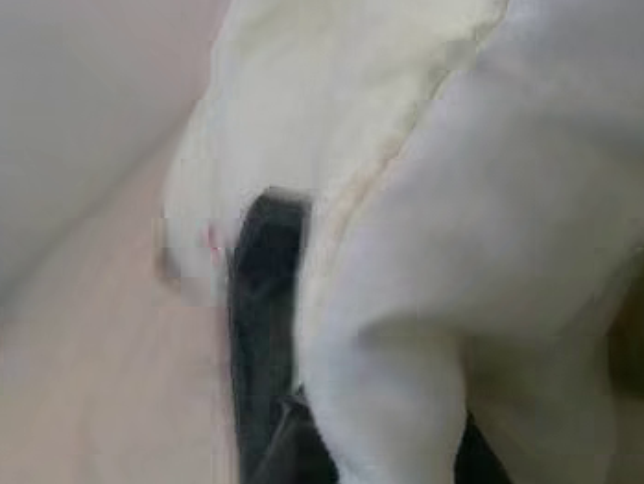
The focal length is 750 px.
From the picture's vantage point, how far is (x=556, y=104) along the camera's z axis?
7.1cm

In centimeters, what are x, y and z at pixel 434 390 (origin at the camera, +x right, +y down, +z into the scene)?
(1.0, 1.3, 6.5)

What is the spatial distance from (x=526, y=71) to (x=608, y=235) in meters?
0.017

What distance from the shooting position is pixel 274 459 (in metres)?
0.071

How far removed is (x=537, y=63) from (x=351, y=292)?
2.8cm

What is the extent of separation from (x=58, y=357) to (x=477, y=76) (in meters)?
0.839

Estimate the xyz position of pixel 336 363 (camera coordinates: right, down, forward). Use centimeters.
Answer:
(0.1, 1.1, 6.6)

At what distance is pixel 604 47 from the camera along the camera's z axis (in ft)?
0.237

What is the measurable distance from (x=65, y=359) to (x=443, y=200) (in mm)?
804

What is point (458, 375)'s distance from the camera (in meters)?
0.067

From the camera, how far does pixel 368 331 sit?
0.066 metres

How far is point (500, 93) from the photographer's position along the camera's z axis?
7.2 cm

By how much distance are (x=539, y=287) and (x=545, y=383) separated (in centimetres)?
1.7

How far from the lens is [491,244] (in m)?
0.069

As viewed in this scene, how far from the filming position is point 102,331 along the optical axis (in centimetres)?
73.3

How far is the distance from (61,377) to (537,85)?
781 mm

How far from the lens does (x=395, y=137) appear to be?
79 mm

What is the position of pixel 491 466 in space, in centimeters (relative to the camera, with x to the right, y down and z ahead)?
(1.6, 2.1, 7.0)
